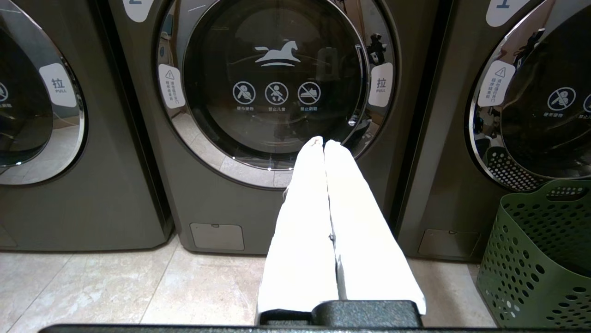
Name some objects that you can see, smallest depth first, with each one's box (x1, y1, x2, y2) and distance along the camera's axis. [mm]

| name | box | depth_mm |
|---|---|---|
| green plastic laundry basket | [477, 180, 591, 329] | 638 |
| gray front-load washing machine | [392, 0, 591, 261] | 672 |
| gray front-load washing machine | [109, 0, 438, 253] | 691 |
| gray front-load washing machine | [0, 0, 174, 251] | 814 |

